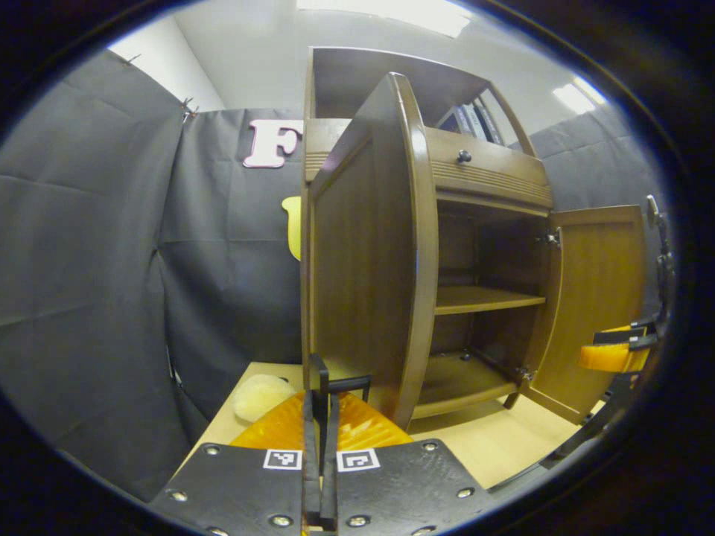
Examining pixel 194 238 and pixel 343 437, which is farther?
pixel 194 238

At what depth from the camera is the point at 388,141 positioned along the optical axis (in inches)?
5.82

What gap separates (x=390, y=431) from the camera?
84mm

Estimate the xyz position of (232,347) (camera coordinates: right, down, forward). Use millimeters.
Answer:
(-493, 367, 811)

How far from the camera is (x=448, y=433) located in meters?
0.509

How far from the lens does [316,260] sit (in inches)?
14.44

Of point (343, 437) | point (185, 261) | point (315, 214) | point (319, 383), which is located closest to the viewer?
point (343, 437)

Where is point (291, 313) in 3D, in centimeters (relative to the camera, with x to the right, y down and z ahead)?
(-24.8, 19.9, 86.5)

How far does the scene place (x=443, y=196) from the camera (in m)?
0.409

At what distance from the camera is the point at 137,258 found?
1.725 ft

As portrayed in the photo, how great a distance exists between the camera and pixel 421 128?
0.432ft

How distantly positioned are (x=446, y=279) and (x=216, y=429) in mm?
938

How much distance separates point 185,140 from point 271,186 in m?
0.524

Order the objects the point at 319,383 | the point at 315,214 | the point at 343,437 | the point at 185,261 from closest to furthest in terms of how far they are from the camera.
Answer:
the point at 343,437
the point at 319,383
the point at 315,214
the point at 185,261

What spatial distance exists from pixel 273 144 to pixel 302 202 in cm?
75.2

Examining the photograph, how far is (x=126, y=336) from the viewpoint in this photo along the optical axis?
1.441ft

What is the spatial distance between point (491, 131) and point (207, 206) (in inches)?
42.54

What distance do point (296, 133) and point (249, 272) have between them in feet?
2.423

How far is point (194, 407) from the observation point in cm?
74.0

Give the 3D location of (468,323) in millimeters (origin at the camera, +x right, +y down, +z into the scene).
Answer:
(452, 243, 856)

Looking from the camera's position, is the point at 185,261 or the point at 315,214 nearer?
the point at 315,214

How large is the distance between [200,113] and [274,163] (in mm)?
576
